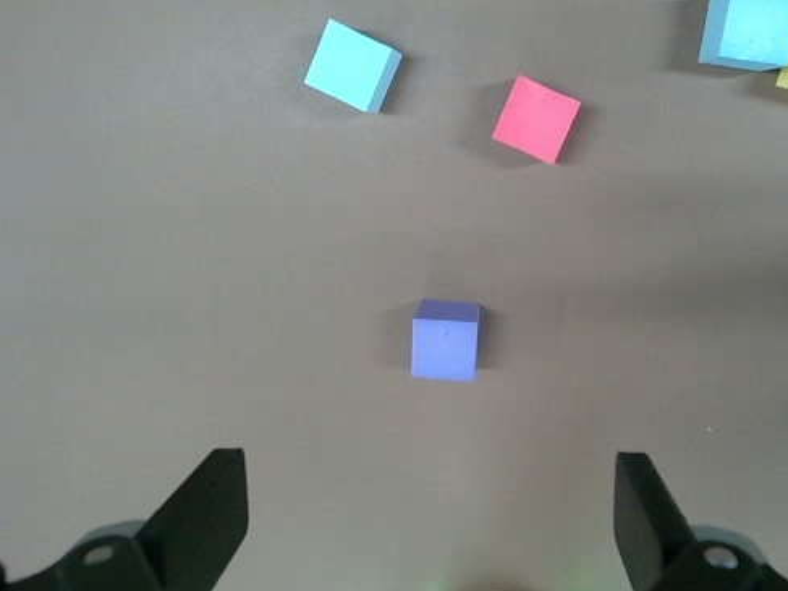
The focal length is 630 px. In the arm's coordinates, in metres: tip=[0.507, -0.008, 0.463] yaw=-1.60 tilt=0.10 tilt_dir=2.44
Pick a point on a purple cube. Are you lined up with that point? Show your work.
Purple cube: pixel (444, 339)
Where the gripper would land: (488, 235)
Gap right in the picture ≈ -0.041 m
Gap up in the picture ≈ -0.090 m
Picture right, in the arm's axes = (cos(yaw), sin(yaw)) = (cos(-1.60), sin(-1.60)) = (-0.029, -1.000)
Picture up, in the arm's axes = (-sin(yaw), cos(yaw)) = (1.000, -0.029)
Move = gap right × picture right + gap up × picture up = -0.041 × (-0.029, -1.000) + (-0.090) × (1.000, -0.029) = (-0.089, 0.044) m
Goal = tip + move = (0.507, -0.008) + (-0.089, 0.044) = (0.418, 0.036) m
Length of the move = √((-0.089)² + 0.044²) = 0.099 m
Lined up (within 0.02 m)? 0.099 ≥ 0.02, so no
